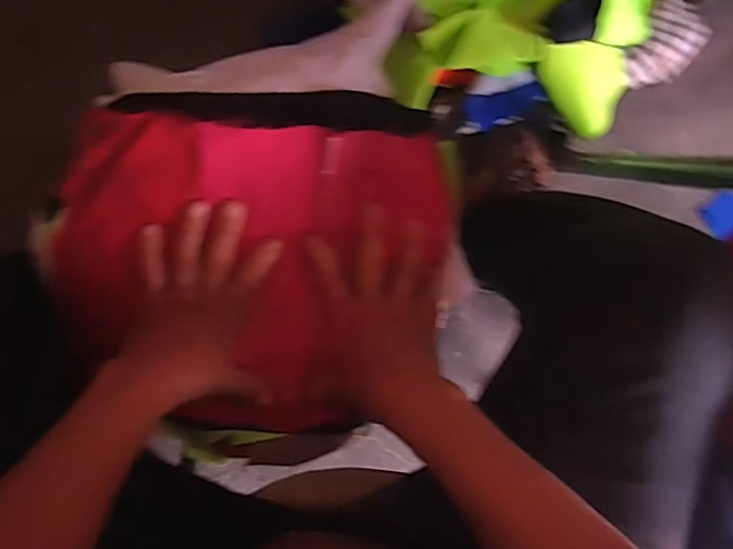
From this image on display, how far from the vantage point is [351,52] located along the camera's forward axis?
470 millimetres

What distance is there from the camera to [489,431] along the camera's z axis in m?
0.378

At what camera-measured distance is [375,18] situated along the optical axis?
0.487 m

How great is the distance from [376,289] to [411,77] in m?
0.297

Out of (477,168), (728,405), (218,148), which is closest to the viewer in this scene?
(728,405)

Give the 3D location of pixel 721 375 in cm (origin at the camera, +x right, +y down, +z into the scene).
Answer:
(20.7, 5.9, 35.3)

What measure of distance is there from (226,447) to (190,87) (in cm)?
29.8

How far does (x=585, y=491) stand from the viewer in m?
0.392

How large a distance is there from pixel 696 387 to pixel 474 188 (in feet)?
1.464

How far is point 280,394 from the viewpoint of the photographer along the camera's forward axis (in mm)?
485

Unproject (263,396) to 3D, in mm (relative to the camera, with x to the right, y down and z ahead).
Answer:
(-84, 98, 467)

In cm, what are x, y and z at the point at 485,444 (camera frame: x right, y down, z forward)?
(7.3, 10.6, 37.3)

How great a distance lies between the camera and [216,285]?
0.459m

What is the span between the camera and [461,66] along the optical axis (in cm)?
65.0

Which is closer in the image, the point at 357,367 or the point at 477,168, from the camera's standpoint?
the point at 357,367

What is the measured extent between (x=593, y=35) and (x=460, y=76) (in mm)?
148

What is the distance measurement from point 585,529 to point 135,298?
34.3 centimetres

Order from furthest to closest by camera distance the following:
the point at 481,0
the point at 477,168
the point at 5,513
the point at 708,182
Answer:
the point at 477,168
the point at 481,0
the point at 708,182
the point at 5,513

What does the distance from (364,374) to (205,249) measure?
15.9cm

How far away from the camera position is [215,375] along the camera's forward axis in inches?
16.99

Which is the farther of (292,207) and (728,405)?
(292,207)

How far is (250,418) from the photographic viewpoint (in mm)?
484

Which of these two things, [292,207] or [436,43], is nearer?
[292,207]
